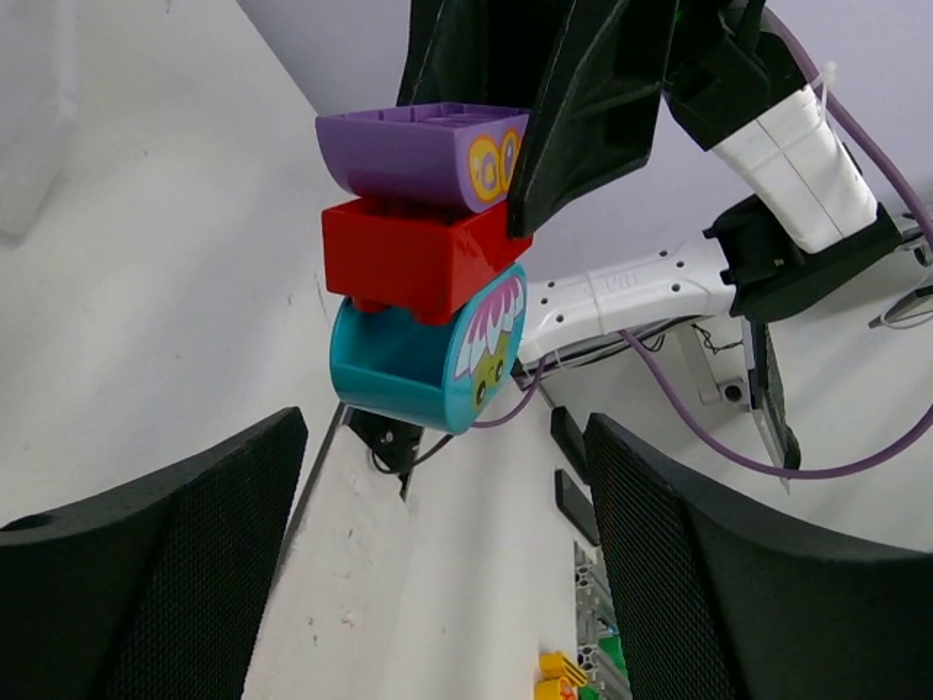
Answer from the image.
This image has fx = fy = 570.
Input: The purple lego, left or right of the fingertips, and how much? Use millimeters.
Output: Right 3 mm
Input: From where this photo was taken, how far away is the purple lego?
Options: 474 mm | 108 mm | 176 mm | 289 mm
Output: 108 mm
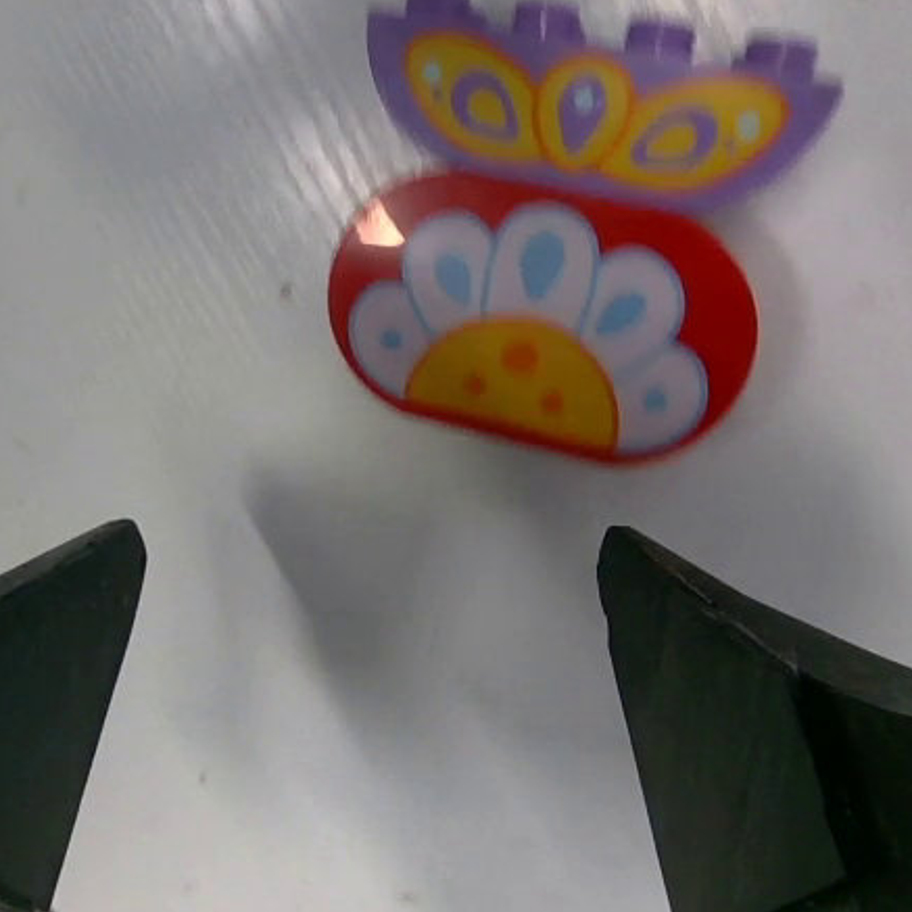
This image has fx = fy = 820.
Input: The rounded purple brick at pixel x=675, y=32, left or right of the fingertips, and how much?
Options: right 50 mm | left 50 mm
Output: right 50 mm
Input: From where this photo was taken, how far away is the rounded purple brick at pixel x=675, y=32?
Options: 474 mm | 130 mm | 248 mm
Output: 130 mm
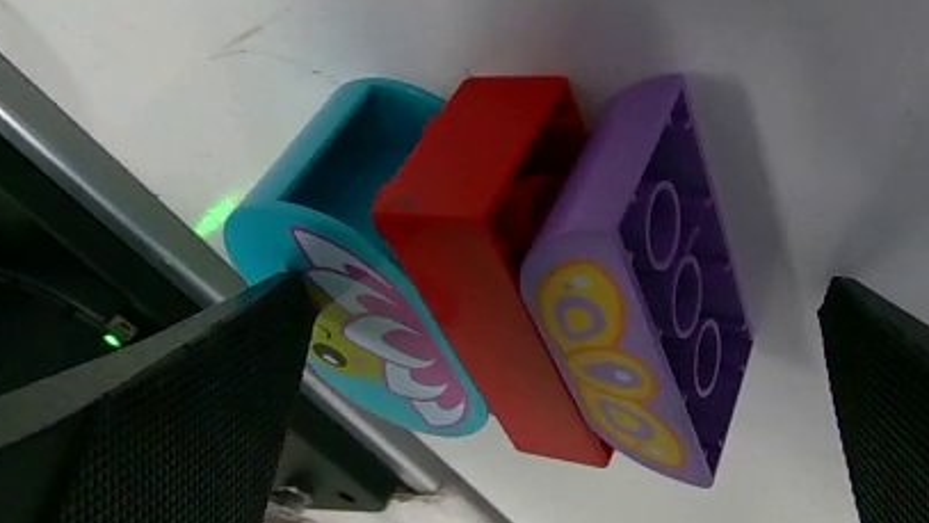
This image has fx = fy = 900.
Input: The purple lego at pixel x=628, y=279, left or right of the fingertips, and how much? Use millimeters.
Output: Right 10 mm
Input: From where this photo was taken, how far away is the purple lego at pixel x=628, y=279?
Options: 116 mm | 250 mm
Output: 116 mm
